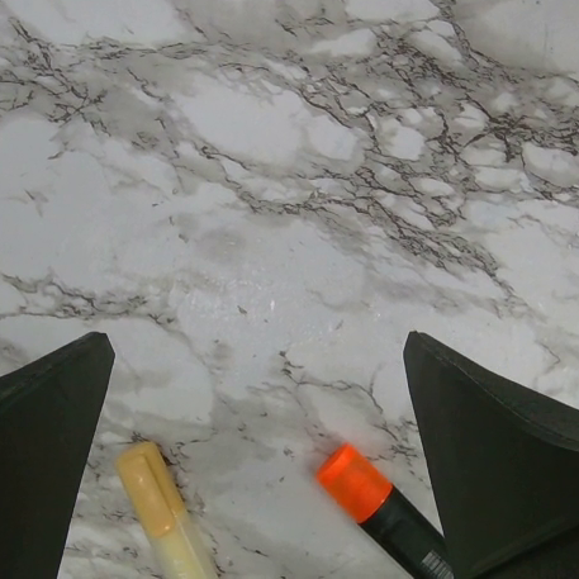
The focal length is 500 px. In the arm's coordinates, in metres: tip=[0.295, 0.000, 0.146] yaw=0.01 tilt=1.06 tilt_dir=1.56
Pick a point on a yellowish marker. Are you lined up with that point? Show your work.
Yellowish marker: pixel (181, 554)
Where the gripper would land, going straight down: (259, 357)
Offset right in the picture ≈ -0.039 m
Offset up in the picture ≈ -0.101 m
Picture right, in the arm's axes = (cos(yaw), sin(yaw)) = (cos(0.01), sin(0.01)) = (1.000, 0.010)
Picture up, in the arm's axes = (-sin(yaw), cos(yaw)) = (-0.010, 1.000)
Move = offset right · picture right + offset up · picture up = -0.039 · (1.000, 0.010) + (-0.101) · (-0.010, 1.000) = (-0.038, -0.101) m
Goal = tip + move = (0.295, 0.000) + (-0.038, -0.101) = (0.257, -0.101) m
Distance to move = √((-0.038)² + (-0.101)²) = 0.108 m
Lined up (within 0.02 m)? 0.108 ≥ 0.02, so no
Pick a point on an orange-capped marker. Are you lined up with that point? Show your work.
Orange-capped marker: pixel (347, 477)
Where the gripper would land, going straight down: (259, 357)
Offset right in the picture ≈ 0.046 m
Offset up in the picture ≈ -0.061 m
Picture right, in the arm's axes = (cos(yaw), sin(yaw)) = (cos(0.01), sin(0.01)) = (1.000, 0.010)
Picture up, in the arm's axes = (-sin(yaw), cos(yaw)) = (-0.010, 1.000)
Move = offset right · picture right + offset up · picture up = 0.046 · (1.000, 0.010) + (-0.061) · (-0.010, 1.000) = (0.047, -0.061) m
Goal = tip + move = (0.295, 0.000) + (0.047, -0.061) = (0.342, -0.061) m
Distance to move = √(0.047² + (-0.061)²) = 0.077 m
Lined up (within 0.02 m)? 0.077 ≥ 0.02, so no
